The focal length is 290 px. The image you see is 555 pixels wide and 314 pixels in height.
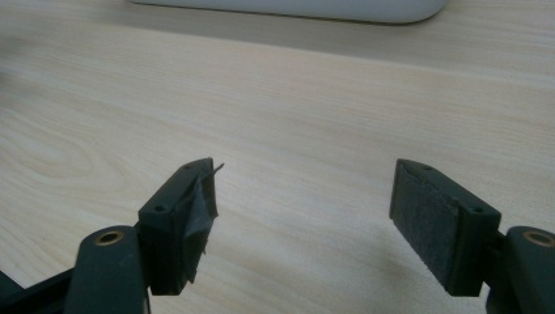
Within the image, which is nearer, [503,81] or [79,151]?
[503,81]

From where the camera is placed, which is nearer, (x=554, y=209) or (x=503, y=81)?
(x=554, y=209)

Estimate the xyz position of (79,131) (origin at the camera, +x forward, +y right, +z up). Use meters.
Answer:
(0.196, -0.138, 0.018)

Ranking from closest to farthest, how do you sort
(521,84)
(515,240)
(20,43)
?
(515,240)
(521,84)
(20,43)

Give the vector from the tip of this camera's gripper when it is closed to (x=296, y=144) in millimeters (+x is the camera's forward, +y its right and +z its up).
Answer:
(46, 2, 13)

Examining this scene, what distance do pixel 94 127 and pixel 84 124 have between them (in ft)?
0.034

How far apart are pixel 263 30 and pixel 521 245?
204mm

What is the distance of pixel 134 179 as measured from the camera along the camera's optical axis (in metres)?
0.166

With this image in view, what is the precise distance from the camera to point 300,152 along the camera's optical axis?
0.156 meters

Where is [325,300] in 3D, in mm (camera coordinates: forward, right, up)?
(117, 20, -60)

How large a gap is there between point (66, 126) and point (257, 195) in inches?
6.15

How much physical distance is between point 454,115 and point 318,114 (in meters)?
0.072

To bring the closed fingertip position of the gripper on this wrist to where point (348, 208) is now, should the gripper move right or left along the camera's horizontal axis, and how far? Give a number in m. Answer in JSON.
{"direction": "right", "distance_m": 0.025}

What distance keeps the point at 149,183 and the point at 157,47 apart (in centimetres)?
12.7

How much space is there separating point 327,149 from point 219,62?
0.359ft

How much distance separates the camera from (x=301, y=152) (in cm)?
15.6

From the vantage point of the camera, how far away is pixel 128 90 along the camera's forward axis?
209mm

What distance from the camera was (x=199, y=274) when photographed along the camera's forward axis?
0.132 metres

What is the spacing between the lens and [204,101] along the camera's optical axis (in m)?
0.189

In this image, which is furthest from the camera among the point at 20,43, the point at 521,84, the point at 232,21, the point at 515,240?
the point at 20,43

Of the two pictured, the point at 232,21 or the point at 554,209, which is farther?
the point at 232,21

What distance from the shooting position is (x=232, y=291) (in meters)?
0.126

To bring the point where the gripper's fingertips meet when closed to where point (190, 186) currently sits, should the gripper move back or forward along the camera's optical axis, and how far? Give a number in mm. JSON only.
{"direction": "back", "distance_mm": 32}

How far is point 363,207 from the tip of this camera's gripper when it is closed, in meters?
0.042

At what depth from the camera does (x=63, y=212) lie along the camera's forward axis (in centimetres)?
16.4

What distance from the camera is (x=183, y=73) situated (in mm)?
207

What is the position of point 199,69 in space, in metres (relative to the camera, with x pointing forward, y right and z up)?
(0.206, -0.056, 0.063)
